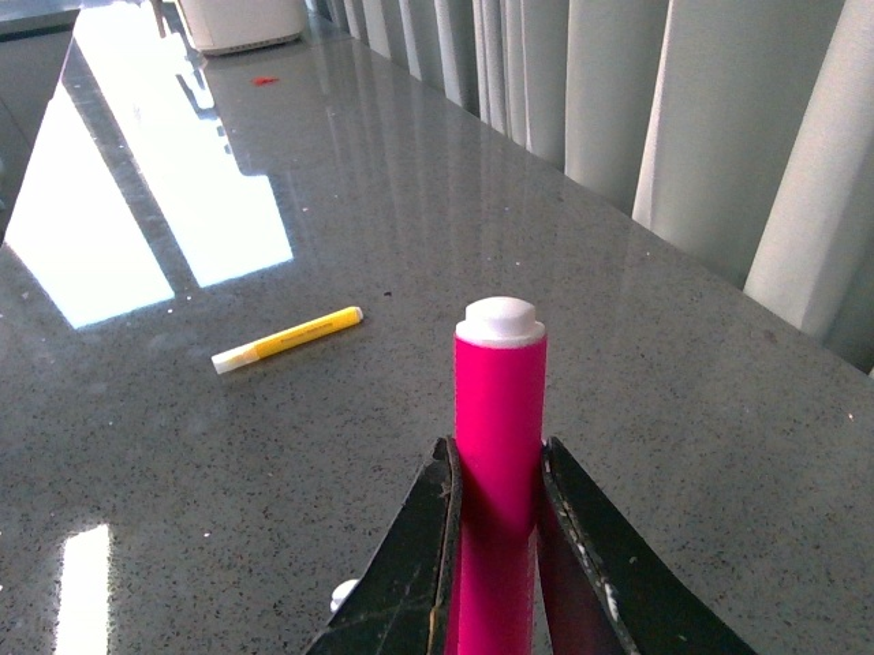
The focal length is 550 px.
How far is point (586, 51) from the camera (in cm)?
57.2
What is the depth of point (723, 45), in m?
0.433
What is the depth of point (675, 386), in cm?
41.4
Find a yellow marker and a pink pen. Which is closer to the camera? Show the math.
Yellow marker: at (235, 358), depth ≈ 46.0 cm
Pink pen: at (499, 335), depth ≈ 8.6 cm
Compare the depths: 8.6 < 46.0
Closer: pink pen
